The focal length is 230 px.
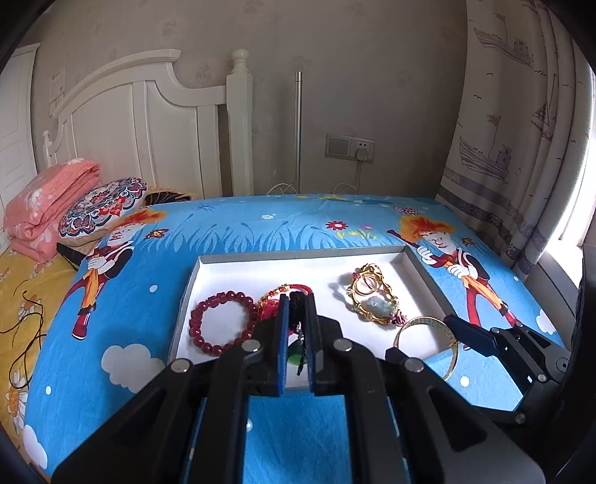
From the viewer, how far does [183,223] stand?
0.39 meters

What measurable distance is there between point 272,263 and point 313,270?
54 millimetres

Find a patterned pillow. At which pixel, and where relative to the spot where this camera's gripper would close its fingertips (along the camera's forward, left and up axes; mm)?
[101, 207], offset (355, 577, 146)

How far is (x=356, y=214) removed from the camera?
0.45 meters

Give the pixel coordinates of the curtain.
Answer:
(522, 130)

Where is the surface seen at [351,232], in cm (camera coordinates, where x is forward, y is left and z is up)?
(39.5, -9.4, 2.2)

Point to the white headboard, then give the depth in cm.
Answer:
(157, 123), 68.1 cm

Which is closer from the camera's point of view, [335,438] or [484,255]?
[335,438]

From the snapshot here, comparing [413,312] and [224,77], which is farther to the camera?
[224,77]

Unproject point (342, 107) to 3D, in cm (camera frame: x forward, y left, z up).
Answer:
(67.1, -15.2, 46.6)

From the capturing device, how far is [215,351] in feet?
0.63

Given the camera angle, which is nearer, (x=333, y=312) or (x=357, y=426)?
(x=357, y=426)

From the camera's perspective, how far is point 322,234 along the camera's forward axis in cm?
38.4

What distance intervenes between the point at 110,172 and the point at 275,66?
34.78 inches

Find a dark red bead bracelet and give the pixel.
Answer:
[220, 322]

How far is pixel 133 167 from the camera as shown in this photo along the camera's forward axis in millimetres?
786

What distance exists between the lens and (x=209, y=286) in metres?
0.26

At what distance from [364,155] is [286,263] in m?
0.63

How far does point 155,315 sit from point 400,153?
2.811ft

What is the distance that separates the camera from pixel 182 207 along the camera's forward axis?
1.410 feet

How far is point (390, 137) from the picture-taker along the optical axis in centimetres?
71.0
